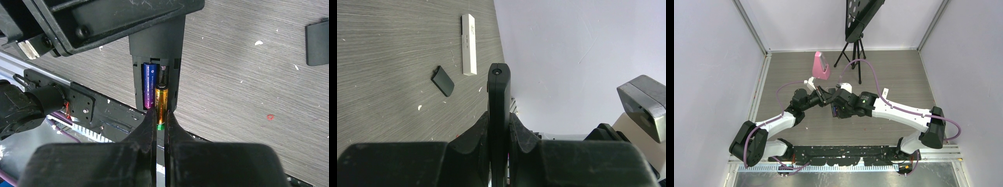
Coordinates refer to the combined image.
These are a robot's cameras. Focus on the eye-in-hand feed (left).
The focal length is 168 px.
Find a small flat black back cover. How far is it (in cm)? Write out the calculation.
Position in the image: (318, 43)
Endpoints: (316, 23), (316, 65)
Size in pixels = 65 − 23 = 42 px
Real size ≈ 5.6 cm
Depth = focal length × real size / size in pixels = 168 × 5.6 / 42 = 22.4 cm
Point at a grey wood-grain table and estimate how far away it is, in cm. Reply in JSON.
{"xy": [240, 70], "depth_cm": 26.8}
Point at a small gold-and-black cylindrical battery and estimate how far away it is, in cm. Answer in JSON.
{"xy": [161, 100], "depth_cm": 12.8}
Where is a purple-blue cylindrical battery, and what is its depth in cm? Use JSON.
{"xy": [149, 86], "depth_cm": 13.5}
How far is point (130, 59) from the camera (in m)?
0.319
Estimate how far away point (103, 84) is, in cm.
35.6
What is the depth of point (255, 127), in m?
0.291
